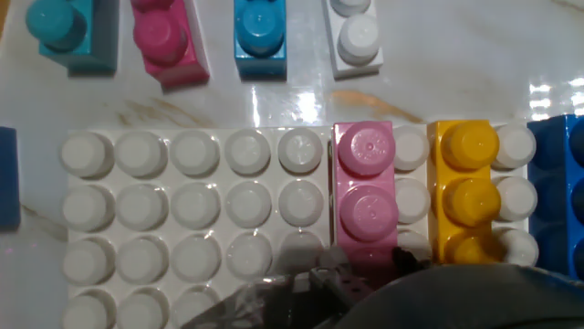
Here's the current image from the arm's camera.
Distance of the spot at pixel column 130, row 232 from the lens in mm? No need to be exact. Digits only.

250

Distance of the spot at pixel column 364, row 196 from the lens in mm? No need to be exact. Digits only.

190

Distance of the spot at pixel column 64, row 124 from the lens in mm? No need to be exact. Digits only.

279

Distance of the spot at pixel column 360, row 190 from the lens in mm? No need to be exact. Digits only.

192

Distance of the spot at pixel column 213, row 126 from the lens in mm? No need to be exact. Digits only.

282

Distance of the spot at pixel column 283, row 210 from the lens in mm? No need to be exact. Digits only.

247

